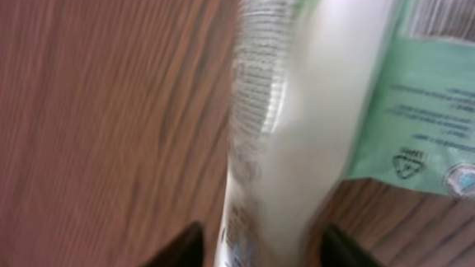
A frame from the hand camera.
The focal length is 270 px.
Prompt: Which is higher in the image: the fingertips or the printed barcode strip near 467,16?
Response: the printed barcode strip near 467,16

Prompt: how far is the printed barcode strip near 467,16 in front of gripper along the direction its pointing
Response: 3.2 centimeters

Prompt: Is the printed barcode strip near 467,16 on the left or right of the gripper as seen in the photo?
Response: right

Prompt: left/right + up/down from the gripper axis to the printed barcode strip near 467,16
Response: right 7.3 centimeters; up 7.2 centimeters

